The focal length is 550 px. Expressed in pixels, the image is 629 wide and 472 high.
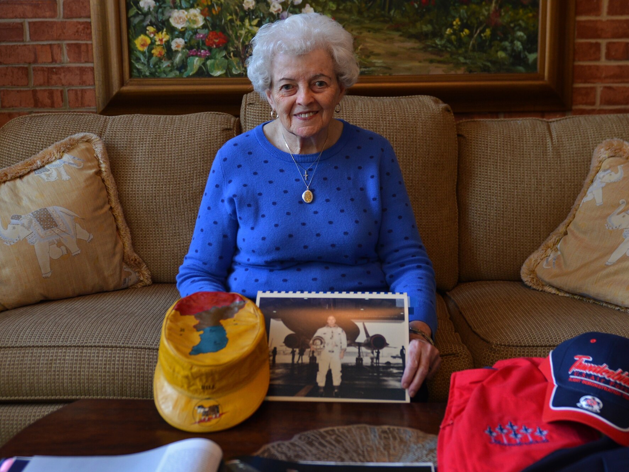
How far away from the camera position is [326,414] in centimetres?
97

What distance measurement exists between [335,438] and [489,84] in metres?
1.75

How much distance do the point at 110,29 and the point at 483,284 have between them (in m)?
1.73

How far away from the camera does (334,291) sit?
4.56 feet

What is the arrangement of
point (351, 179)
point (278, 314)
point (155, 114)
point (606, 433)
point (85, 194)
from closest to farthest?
point (606, 433) < point (278, 314) < point (351, 179) < point (85, 194) < point (155, 114)

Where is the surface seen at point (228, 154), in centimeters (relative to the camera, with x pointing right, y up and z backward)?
(-23, 21, -145)

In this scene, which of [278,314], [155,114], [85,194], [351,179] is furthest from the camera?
[155,114]

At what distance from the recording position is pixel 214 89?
2.20 m

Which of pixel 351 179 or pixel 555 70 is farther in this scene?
pixel 555 70

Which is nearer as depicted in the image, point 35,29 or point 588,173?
point 588,173

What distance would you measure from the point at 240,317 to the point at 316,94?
605mm

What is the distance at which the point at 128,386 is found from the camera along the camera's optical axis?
134 cm

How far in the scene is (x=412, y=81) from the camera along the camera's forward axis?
7.25ft

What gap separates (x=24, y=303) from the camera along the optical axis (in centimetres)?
158

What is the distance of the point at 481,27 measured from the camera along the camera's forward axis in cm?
219

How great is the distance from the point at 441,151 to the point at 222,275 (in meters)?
0.85

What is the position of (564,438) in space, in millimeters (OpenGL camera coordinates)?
(379, -307, -820)

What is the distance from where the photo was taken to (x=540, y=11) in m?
2.17

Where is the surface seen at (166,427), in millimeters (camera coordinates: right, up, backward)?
(-253, -326, -938)

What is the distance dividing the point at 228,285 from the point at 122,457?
25.8 inches

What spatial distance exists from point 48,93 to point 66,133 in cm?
54

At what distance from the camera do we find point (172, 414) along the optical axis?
94 cm

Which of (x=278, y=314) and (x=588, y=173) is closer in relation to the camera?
(x=278, y=314)
